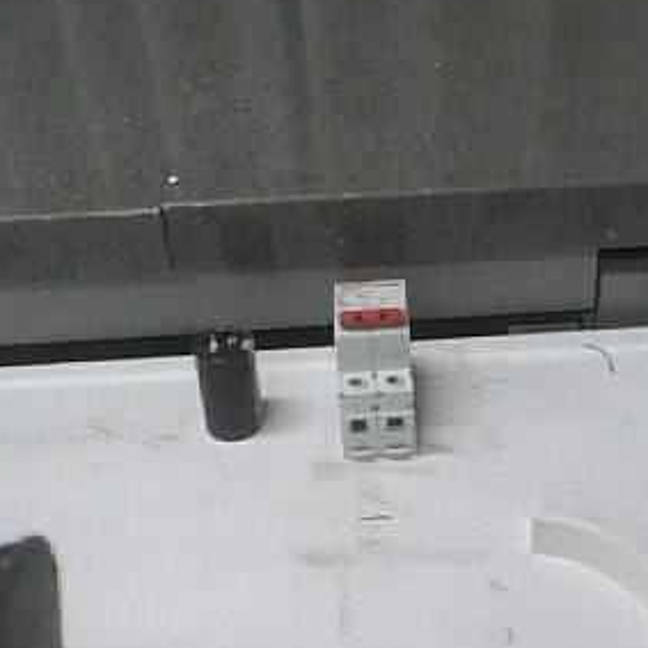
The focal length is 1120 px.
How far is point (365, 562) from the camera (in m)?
0.49
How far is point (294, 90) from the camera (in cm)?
68.1
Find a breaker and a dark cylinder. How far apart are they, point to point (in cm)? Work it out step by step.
Breaker: at (372, 321), depth ≈ 52.0 cm
Dark cylinder: at (225, 356), depth ≈ 53.7 cm
Offset across the image ≈ 7.2 cm
Depth offset = 53.7 - 52.0 = 1.7 cm
Straight-line distance = √(offset across the image² + depth offset²) = √(7.2² + 1.7²) = 7.4 cm
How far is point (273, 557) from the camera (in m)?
0.50
